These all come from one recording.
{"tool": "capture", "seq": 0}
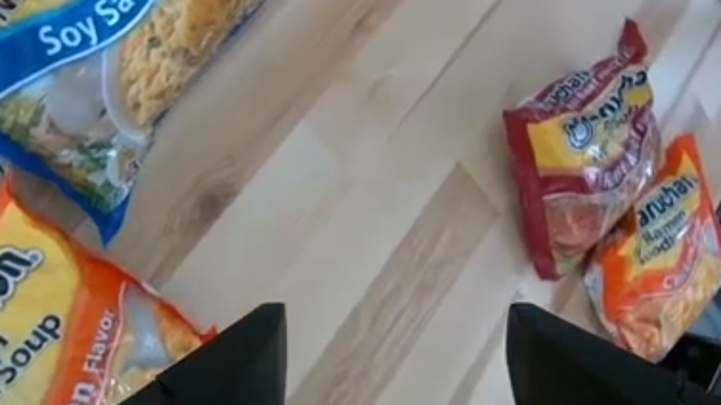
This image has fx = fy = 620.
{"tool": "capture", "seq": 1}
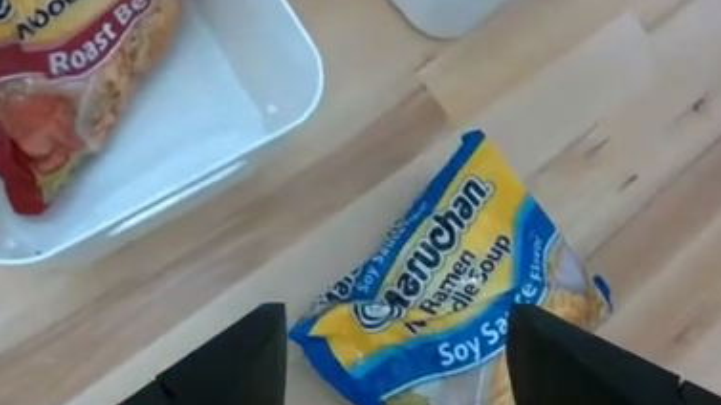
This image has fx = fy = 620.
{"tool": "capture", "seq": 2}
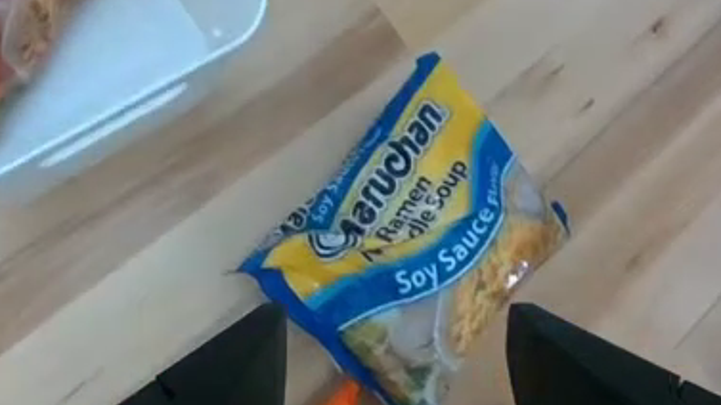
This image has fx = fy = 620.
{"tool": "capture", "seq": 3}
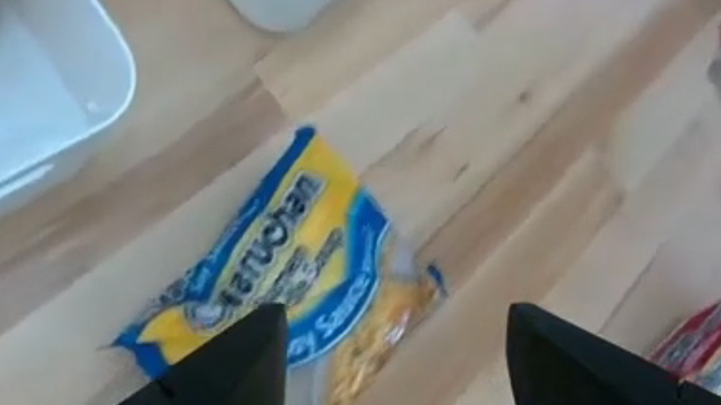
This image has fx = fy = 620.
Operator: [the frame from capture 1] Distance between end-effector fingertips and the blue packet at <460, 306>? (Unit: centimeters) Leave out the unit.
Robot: 16.2
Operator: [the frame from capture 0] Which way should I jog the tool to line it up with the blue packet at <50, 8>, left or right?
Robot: left
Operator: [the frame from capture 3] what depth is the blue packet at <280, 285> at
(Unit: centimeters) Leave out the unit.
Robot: 27.2
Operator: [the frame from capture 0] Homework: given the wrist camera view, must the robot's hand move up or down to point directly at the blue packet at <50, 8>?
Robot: up
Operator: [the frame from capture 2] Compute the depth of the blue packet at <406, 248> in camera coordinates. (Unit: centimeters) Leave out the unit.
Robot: 26.5
